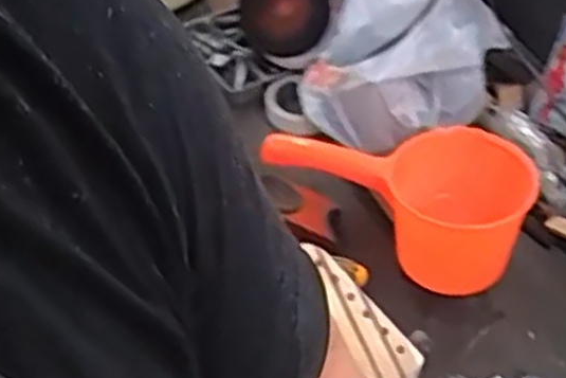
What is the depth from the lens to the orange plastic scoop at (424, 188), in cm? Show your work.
Edge pixels: (277, 134), (478, 294)
Physical span parallel to the image plane ≈ 28.8 cm
Span in the image = sqrt((478 - 277)^2 + (294 - 134)^2) = 257 px
Focal length ≈ 840 px
Distance from the camera = focal length * physical span / span in the image = 840 * 28.8 / 257 = 94.1 cm
